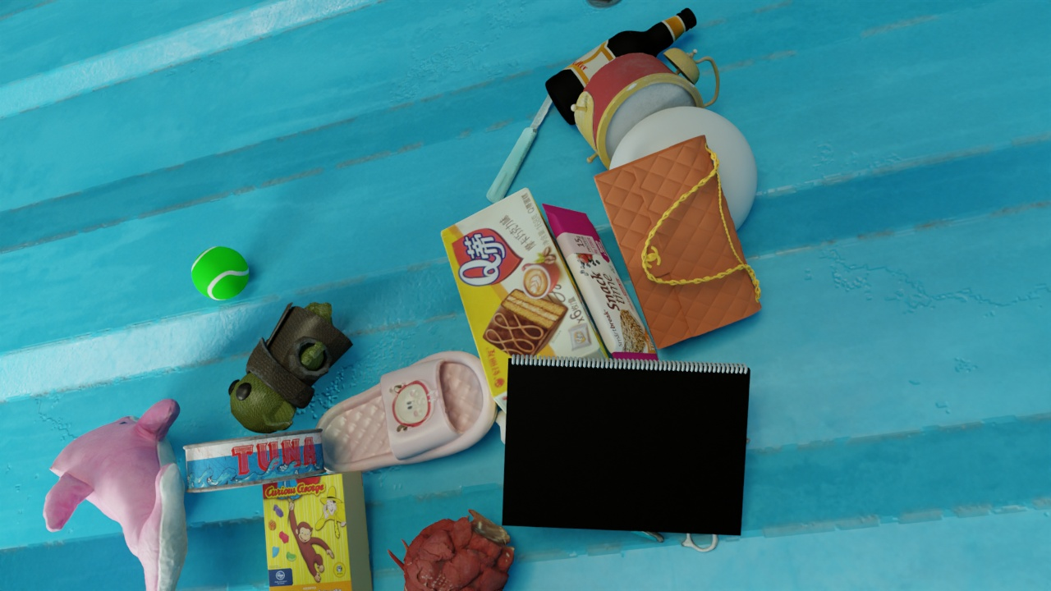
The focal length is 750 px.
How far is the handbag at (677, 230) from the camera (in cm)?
70.4
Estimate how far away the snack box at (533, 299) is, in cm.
75.5
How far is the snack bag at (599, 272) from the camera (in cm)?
76.2
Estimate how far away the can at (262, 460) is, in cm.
74.1
